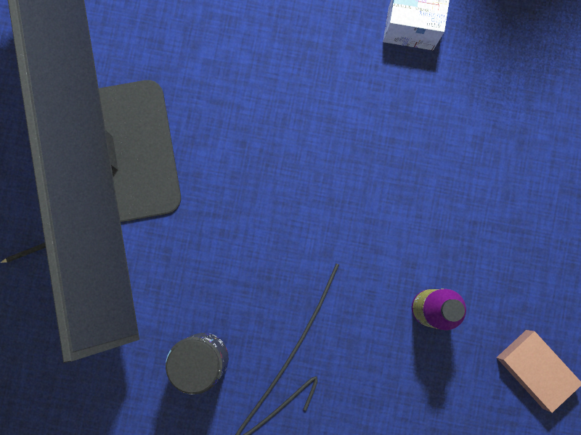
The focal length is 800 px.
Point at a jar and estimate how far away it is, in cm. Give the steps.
Position in the image: (197, 363)
Edges: (177, 342), (216, 382)
Size in pixels = sqrt((216 - 177)**2 + (382 - 342)**2) = 56 px
True size ~ 7.7 cm
Distance = focal length * true size / size in pixels = 800 * 7.7 / 56 = 110.0 cm
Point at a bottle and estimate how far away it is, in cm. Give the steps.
Position in the image: (439, 309)
Edges: (439, 289), (439, 328)
Size in pixels = 328 - 289 = 39 px
True size ~ 5.5 cm
Distance = focal length * true size / size in pixels = 800 * 5.5 / 39 = 112.8 cm
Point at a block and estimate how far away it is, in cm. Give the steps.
Position in the image: (539, 370)
Edges: (513, 342), (565, 399)
Size in pixels = sqrt((565 - 513)**2 + (399 - 342)**2) = 77 px
True size ~ 11.2 cm
Distance = focal length * true size / size in pixels = 800 * 11.2 / 77 = 116.4 cm
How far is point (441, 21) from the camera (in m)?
1.212
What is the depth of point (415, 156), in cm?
128.9
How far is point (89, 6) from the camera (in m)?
1.310
